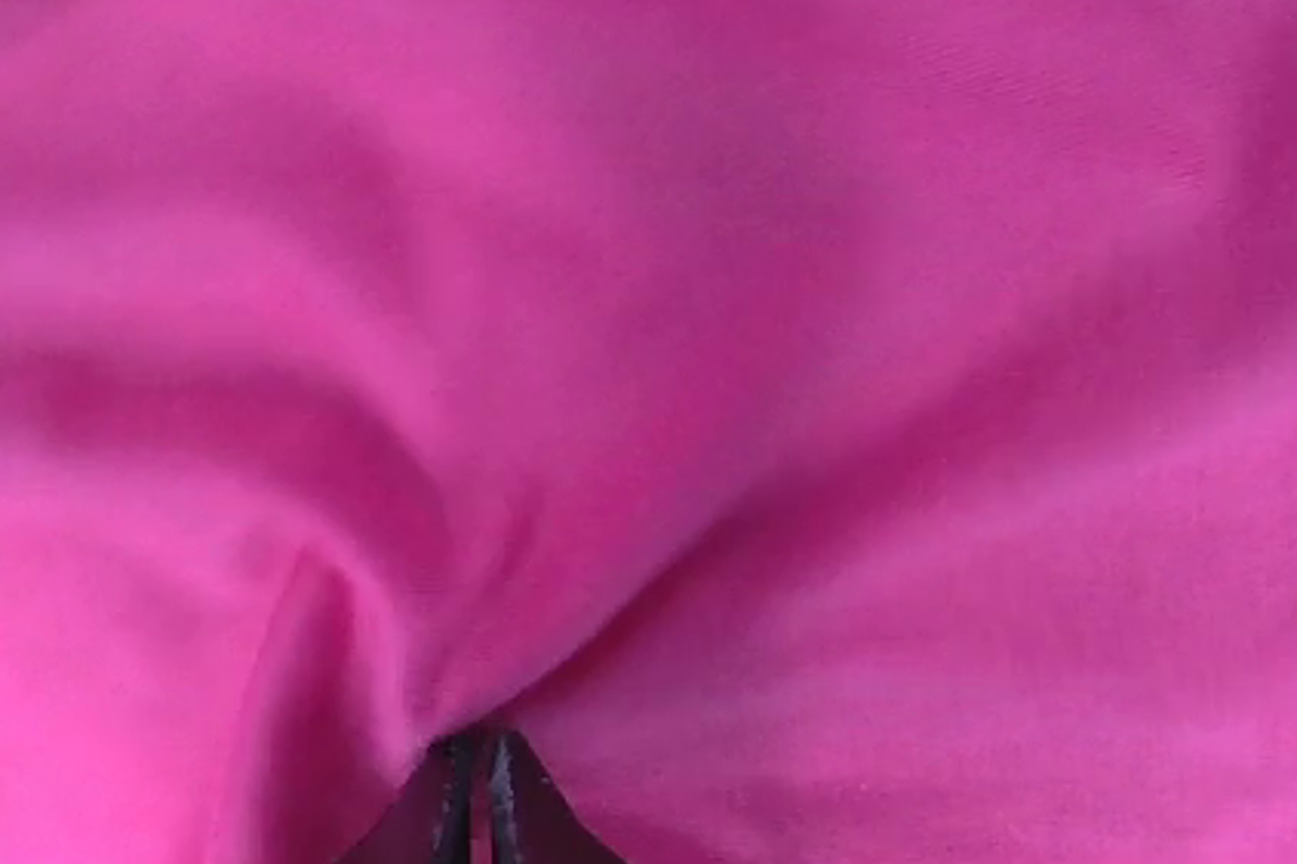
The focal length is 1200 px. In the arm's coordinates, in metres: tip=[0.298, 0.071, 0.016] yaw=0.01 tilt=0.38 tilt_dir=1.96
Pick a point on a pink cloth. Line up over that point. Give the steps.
Pink cloth: at (855, 352)
Where the gripper would land: (481, 769)
Gap right in the image ≈ 0.038 m
Gap up in the image ≈ 0.055 m
Image right, in the arm's axes = (cos(yaw), sin(yaw)) = (cos(0.01), sin(0.01)) = (1.000, 0.010)
Image up, in the arm's axes = (-sin(yaw), cos(yaw)) = (-0.010, 1.000)
Move = gap right × image right + gap up × image up = 0.038 × (1.000, 0.010) + 0.055 × (-0.010, 1.000) = (0.037, 0.055) m
Target = tip + move = (0.298, 0.071) + (0.037, 0.055) = (0.335, 0.126) m
Length of the move = √(0.037² + 0.055²) = 0.066 m
Lined up before the move (within 0.02 m)? 0.066 ≥ 0.02, so no
